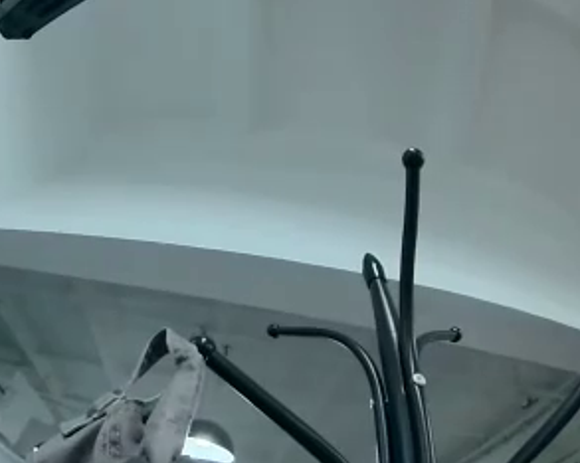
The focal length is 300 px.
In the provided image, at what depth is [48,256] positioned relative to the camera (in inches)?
34.41

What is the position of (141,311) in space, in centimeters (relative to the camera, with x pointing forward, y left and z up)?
(256.4, 139.1, -74.4)

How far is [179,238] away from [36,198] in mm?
847

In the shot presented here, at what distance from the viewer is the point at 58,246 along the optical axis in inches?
33.89

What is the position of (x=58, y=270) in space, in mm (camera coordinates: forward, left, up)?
(903, 860, -108)

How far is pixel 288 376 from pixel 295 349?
47.1 centimetres

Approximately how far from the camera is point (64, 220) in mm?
931

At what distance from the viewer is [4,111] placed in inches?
41.33

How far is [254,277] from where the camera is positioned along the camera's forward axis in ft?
3.12

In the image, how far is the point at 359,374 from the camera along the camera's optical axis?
312.9 centimetres

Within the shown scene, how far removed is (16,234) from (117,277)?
45.8 centimetres

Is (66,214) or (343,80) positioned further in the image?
(343,80)

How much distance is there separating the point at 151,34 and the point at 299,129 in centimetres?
106.6

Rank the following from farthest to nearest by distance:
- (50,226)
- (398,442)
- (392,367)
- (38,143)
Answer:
(38,143), (50,226), (392,367), (398,442)

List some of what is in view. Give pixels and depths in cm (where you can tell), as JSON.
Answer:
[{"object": "cap", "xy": [155, 460]}, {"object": "rack", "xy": [404, 341], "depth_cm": 29.4}]

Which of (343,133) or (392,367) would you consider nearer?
(392,367)

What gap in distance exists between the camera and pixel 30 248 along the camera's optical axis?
85.4cm

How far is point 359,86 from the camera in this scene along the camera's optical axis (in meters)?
1.93
